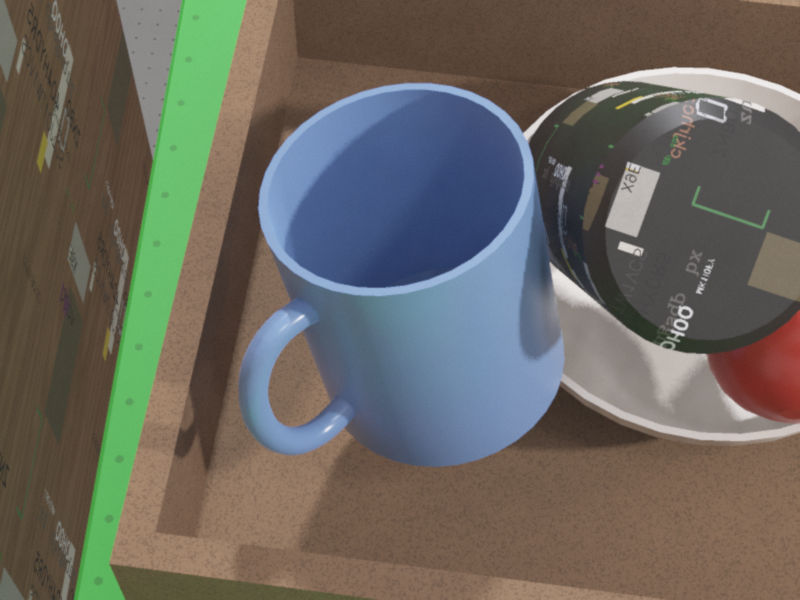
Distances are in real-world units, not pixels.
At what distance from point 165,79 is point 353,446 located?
1.058 m

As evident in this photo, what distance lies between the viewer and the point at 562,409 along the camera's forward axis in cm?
63.3

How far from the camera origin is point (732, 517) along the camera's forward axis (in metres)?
0.609

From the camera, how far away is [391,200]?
0.566 m

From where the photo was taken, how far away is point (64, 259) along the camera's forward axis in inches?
41.62

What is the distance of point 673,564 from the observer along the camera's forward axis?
0.599m

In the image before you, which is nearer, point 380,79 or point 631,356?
point 631,356

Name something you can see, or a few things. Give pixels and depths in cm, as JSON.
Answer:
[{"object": "jar", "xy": [674, 211], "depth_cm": 47.7}]

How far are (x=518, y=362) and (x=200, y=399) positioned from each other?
0.133m

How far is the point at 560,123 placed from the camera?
563 millimetres

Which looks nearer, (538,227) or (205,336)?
(538,227)

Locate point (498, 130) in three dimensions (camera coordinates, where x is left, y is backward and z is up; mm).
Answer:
(-33, -513, 58)

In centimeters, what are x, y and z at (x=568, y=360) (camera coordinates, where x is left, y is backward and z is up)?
(-7.0, -62.5, -2.5)

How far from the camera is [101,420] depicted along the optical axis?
3.957ft

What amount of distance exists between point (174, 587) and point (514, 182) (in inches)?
7.33

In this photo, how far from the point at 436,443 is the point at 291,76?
0.244 meters

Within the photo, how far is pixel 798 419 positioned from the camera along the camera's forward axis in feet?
1.818

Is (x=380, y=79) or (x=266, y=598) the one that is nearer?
(x=266, y=598)
